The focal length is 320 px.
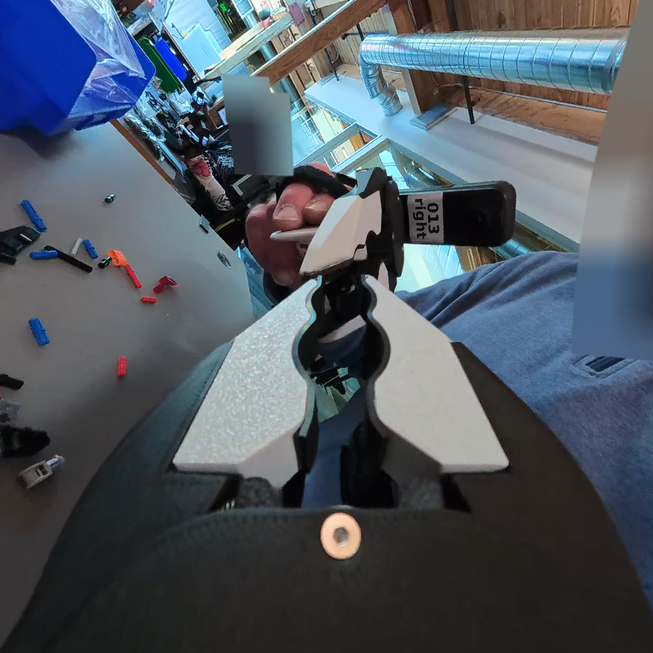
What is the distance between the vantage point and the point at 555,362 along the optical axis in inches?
10.22

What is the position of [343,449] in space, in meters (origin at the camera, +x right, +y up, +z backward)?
(0.018, -0.120, -0.325)

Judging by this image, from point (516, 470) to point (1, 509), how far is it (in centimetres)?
19.6

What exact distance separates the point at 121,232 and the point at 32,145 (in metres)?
0.09

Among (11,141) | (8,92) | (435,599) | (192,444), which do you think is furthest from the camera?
(11,141)

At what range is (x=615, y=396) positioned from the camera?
8.65 inches

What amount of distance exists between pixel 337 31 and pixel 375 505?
4.26m

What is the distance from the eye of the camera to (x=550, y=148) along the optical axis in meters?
2.48

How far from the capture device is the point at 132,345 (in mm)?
259

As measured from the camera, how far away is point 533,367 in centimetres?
26.8

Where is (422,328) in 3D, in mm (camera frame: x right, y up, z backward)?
(30, 0, -99)

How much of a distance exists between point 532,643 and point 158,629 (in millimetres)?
46

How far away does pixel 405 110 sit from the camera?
4.17 metres

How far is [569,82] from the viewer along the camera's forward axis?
154.2 centimetres

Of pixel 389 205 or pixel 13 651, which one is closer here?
pixel 13 651

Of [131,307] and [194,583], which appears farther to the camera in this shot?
[131,307]

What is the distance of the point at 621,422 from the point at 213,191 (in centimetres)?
194.4

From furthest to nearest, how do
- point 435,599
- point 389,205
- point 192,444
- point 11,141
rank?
1. point 11,141
2. point 389,205
3. point 192,444
4. point 435,599

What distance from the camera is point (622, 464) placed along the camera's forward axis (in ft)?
0.65

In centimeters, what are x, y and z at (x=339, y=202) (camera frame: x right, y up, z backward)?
(0.8, 6.7, -17.1)

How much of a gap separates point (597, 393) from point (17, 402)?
1.157 feet

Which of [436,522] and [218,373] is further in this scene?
[218,373]

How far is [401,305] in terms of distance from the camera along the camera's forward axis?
10.9 cm
